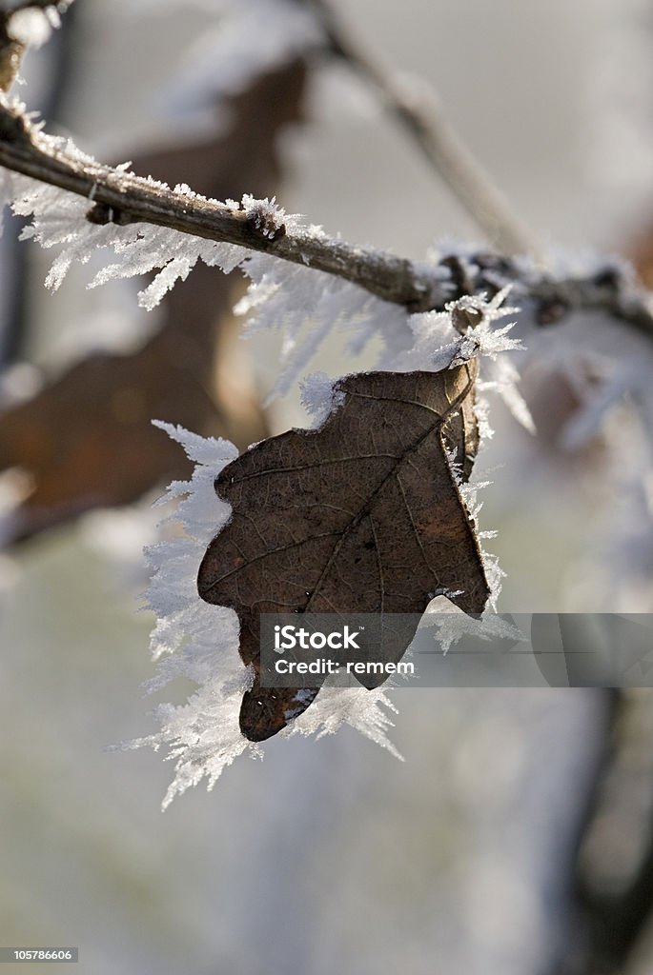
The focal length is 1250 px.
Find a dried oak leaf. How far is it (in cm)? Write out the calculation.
Location: (350, 519)
Endpoints: (241, 729), (476, 364)
Apparent size = √((476 - 241)² + (729 - 364)²) = 434 px
Real size ≈ 6.0 cm
Depth = focal length × real size / apparent size = 1250 × 6.0 / 434 = 17.3 cm
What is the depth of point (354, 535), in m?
0.172
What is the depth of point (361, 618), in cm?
17.2
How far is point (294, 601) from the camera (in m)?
0.171
